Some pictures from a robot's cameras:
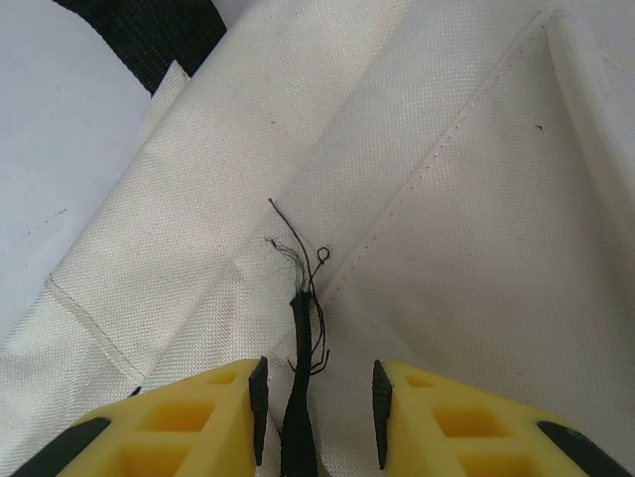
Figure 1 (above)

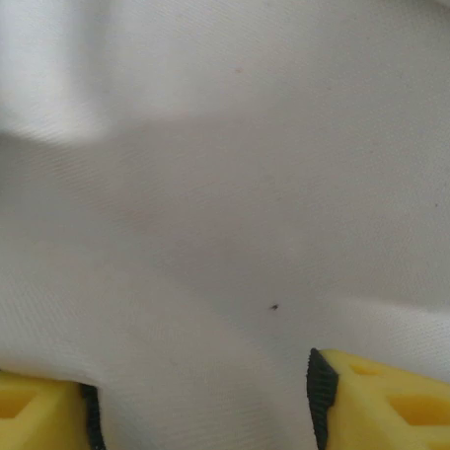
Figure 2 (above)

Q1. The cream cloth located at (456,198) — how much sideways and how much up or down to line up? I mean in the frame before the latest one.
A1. Right by 4.1 cm and up by 3.0 cm

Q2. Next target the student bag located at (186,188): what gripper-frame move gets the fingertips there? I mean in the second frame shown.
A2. Left by 0.6 cm, up by 3.4 cm and forward by 3.2 cm

